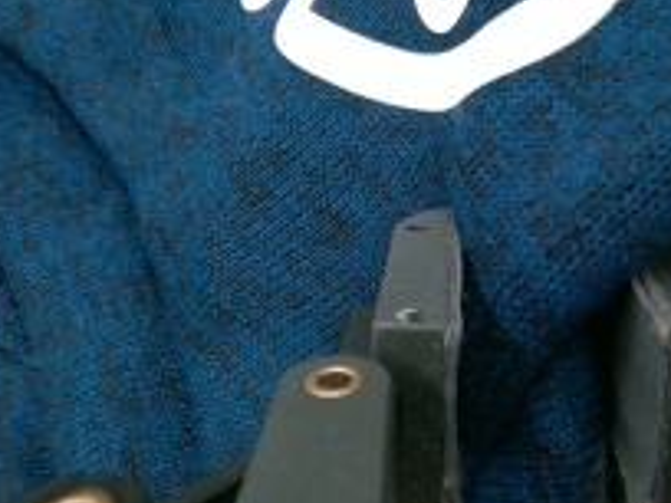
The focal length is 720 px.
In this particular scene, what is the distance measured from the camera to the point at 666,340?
0.066m

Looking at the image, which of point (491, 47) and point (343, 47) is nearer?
point (491, 47)

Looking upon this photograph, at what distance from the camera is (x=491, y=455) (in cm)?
8.7

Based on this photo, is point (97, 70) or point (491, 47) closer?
point (491, 47)

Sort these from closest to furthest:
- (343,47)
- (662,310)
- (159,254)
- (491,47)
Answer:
(662,310) → (491,47) → (343,47) → (159,254)

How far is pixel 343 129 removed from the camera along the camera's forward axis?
0.387ft

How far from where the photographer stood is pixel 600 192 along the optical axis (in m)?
0.075

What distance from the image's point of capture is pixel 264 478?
5.5 cm

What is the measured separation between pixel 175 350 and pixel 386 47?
0.065 metres

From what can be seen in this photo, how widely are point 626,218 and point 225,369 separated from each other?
0.074 m

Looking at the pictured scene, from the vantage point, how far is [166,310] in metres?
0.142

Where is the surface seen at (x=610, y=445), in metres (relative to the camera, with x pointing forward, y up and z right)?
(0.085, -0.024, 0.034)

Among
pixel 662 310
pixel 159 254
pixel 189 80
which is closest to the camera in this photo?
pixel 662 310

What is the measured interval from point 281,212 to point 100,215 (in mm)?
57

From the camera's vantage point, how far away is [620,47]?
7.7cm

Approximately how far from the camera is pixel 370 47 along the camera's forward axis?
117 mm

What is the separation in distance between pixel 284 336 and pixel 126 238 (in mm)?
56

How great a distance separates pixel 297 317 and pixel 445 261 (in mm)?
41

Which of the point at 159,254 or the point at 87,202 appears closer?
the point at 159,254

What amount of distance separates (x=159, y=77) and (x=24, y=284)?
0.178 ft

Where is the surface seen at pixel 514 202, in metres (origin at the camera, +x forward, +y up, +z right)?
(0.083, 0.006, 0.021)

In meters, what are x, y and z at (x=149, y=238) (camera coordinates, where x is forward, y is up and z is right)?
(0.151, 0.003, -0.036)

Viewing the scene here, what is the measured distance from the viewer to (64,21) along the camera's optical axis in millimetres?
193
